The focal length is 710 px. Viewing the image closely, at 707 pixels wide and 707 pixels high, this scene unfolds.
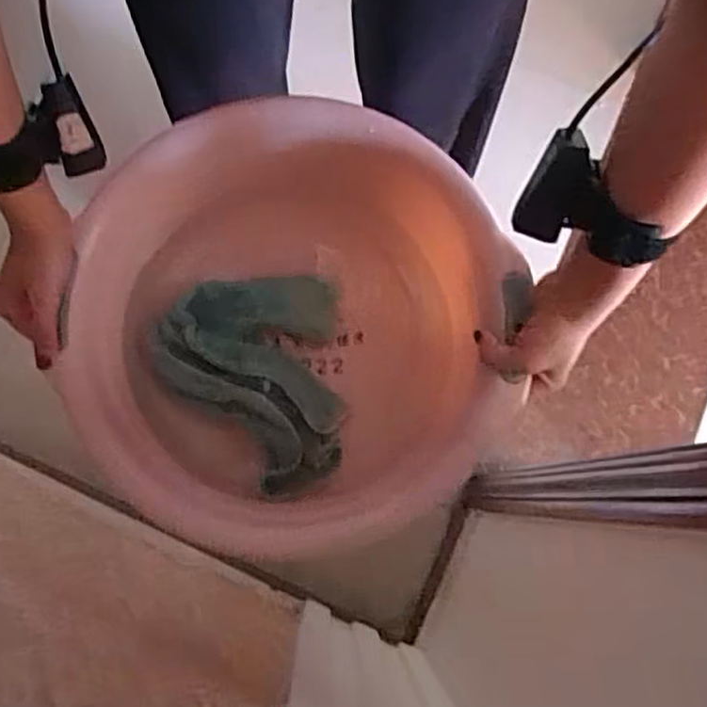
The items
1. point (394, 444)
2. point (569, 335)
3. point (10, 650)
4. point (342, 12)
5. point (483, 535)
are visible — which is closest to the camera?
point (10, 650)

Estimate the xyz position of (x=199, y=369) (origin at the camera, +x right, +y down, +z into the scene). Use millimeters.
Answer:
(-142, 14, 631)

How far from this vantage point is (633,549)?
75.3cm

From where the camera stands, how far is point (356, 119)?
1.915ft

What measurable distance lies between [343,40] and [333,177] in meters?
0.20

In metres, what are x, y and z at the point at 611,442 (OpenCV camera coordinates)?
(0.403, 0.141, 1.178)

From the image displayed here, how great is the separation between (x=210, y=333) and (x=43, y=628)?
10.97 inches

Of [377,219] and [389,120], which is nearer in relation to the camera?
[389,120]

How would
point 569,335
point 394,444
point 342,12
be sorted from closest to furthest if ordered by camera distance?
point 569,335 < point 394,444 < point 342,12

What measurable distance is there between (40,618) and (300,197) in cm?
42.8

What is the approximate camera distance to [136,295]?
0.63m

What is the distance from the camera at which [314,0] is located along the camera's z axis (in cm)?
71.1

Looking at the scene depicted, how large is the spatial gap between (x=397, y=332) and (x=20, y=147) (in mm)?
366

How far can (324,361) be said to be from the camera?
67.4 centimetres

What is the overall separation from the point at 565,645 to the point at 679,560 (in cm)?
16.2

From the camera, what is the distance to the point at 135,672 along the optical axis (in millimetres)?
479

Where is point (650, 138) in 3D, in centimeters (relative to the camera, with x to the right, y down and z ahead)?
(16.4, -12.2, 41.3)

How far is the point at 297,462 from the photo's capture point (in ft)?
2.05

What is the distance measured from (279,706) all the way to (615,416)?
831mm

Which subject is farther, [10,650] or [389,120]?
[389,120]

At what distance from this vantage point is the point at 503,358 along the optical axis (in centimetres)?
53.7

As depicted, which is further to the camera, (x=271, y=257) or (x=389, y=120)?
(x=271, y=257)

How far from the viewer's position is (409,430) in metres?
0.67
